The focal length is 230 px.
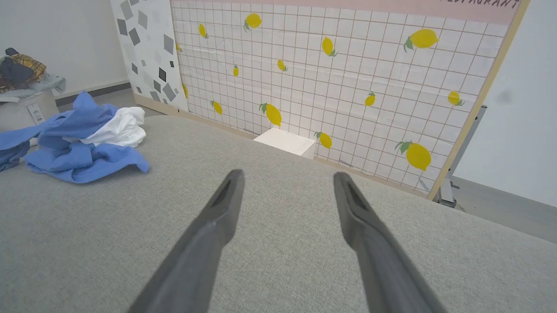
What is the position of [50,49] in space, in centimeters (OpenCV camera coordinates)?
(-148.5, -69.7, 144.5)

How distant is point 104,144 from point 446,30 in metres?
0.85

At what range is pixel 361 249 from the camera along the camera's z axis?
0.250ft

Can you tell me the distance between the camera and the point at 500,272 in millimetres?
246

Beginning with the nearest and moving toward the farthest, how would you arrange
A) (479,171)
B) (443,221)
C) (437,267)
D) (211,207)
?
(211,207)
(437,267)
(443,221)
(479,171)

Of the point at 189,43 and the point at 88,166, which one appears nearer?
the point at 88,166

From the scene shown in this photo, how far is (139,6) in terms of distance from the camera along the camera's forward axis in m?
1.16

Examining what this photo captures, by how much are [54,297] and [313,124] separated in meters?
0.87

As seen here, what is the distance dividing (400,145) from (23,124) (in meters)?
1.66

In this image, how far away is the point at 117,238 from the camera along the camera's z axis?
0.26m

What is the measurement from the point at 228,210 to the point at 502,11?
821mm

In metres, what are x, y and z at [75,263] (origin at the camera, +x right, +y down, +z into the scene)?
(-0.211, 0.112, 0.234)

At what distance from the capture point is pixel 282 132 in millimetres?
1037

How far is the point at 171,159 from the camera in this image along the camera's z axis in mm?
405

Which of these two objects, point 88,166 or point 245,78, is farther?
point 245,78

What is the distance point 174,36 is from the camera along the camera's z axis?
1130 mm

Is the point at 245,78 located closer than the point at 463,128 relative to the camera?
No

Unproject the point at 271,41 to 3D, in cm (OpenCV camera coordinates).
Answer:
(-2.5, -44.5, 88.8)

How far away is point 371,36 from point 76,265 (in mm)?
845

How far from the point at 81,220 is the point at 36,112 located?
1.26m

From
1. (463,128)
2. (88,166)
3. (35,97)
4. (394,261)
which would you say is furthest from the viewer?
(35,97)

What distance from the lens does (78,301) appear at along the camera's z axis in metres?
0.20

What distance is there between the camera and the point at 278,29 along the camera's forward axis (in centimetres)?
85.4
